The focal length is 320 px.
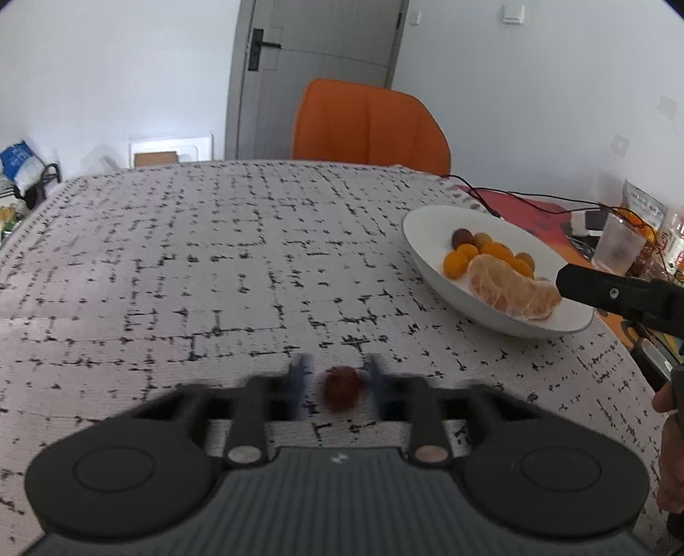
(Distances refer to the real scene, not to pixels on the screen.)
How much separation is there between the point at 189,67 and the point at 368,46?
37.22 inches

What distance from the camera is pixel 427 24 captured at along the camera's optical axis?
1.179m

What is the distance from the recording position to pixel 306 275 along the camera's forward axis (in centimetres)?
25.6

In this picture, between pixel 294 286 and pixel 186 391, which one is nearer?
pixel 186 391

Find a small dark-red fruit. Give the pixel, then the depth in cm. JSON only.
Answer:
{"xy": [341, 387], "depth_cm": 13.0}

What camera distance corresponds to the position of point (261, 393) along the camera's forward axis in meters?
0.085

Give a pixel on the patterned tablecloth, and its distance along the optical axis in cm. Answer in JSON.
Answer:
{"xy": [213, 265], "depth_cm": 24.4}

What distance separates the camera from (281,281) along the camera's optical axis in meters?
0.245

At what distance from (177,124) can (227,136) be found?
278 millimetres

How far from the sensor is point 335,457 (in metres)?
0.058

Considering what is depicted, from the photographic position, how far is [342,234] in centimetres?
32.1

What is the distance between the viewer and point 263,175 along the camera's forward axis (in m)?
0.422

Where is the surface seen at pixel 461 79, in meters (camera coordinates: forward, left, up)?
(1.081, -0.498, 0.832)

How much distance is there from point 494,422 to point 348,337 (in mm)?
146

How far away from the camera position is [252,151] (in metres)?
1.566

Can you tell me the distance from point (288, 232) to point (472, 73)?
3.939ft

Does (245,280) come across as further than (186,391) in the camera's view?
Yes

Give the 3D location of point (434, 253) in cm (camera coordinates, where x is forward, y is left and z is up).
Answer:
(30.0, -8.9, 2.4)

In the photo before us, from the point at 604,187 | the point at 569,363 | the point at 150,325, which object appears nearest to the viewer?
the point at 150,325
